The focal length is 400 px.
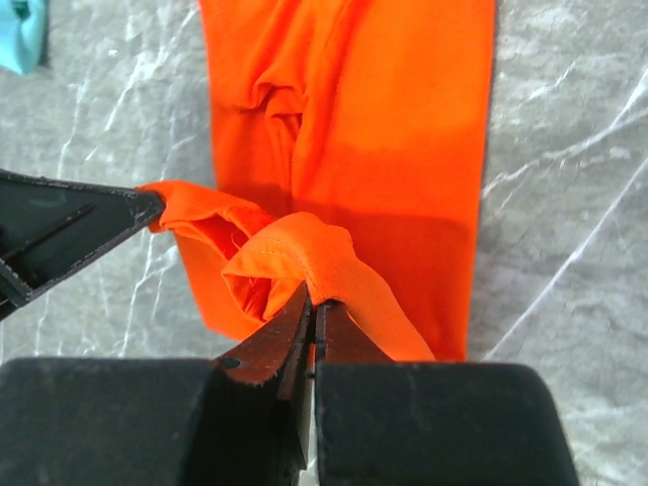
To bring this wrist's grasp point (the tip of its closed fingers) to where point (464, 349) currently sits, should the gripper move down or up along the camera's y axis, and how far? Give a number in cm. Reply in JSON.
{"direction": "down", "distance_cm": 5.0}

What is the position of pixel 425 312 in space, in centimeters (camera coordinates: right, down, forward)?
(6.0, 4.6, 25.4)

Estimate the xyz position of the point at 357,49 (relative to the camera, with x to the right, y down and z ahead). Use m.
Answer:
(0.015, -0.113, 0.233)

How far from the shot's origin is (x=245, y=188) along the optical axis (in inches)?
11.39

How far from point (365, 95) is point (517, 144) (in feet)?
0.299

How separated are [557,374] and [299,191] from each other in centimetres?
19.4

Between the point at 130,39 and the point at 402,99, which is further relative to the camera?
the point at 130,39

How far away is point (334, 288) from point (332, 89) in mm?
156

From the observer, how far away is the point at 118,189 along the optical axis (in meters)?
0.226

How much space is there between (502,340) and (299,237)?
160mm

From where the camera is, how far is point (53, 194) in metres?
0.211

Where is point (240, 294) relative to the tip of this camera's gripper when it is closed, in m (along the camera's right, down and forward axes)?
(-0.040, 0.008, 0.046)

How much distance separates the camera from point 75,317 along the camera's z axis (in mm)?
456

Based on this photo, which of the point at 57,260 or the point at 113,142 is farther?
the point at 113,142

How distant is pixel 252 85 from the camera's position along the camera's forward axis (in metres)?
0.256

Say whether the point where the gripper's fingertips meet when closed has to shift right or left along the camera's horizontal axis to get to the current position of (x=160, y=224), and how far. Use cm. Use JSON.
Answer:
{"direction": "left", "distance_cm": 9.6}

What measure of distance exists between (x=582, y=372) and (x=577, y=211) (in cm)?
9.3

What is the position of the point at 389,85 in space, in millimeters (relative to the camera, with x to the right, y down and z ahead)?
(33, -90, 230)

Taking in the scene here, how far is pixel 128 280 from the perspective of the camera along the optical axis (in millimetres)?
395

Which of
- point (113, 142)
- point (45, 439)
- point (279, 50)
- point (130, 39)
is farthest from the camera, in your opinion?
point (113, 142)

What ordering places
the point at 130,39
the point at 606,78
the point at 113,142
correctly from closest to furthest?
the point at 606,78, the point at 130,39, the point at 113,142

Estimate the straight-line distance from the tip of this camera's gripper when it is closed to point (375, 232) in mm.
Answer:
114

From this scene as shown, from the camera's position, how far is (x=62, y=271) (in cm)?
21.2

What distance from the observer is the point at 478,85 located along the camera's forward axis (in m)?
0.213

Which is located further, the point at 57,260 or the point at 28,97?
the point at 28,97

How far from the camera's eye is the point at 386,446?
0.098 ft
